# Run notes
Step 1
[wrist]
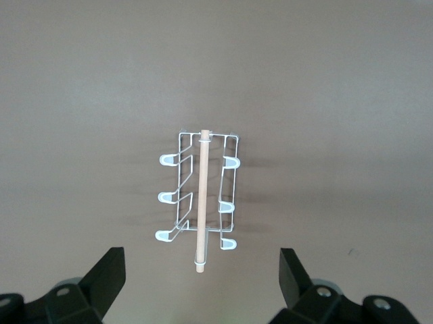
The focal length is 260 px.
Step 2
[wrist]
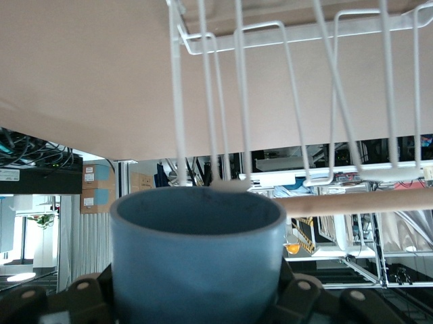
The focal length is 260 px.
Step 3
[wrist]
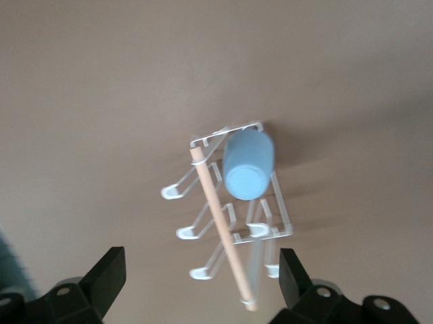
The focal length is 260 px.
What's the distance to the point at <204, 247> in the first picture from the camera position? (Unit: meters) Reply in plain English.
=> Estimated at 0.457m.
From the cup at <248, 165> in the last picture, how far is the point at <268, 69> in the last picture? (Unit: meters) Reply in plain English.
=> Looks like 0.200m.
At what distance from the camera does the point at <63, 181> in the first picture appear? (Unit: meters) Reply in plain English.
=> The point at <63, 181> in the first picture sits about 0.620m away.
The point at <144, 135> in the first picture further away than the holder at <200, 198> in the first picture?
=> yes
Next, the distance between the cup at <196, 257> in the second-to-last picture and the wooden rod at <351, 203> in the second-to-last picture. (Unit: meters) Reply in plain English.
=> Around 0.120m, point to point.
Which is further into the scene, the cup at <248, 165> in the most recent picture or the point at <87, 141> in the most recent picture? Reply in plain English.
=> The point at <87, 141> in the most recent picture, it's more distant.
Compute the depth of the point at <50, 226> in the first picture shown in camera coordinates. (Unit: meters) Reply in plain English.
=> The camera is 0.638m from the point at <50, 226> in the first picture shown.
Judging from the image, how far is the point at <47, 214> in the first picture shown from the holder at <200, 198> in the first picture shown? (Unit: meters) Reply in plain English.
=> Best guess: 0.438m.
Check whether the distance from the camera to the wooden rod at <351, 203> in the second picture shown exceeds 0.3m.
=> no
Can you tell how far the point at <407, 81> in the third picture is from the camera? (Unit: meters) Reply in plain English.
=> Roughly 0.396m.
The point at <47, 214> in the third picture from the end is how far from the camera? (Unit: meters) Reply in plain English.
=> Roughly 0.633m from the viewpoint.
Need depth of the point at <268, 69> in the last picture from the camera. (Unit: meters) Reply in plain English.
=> Close to 0.434m.
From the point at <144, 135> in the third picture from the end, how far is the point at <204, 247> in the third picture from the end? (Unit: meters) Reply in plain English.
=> Estimated: 0.295m.
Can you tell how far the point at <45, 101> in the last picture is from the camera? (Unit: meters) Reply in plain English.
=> It's roughly 0.549m from the lens.
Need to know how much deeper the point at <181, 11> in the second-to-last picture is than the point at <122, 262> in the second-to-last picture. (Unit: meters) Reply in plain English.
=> Close to 0.135m.
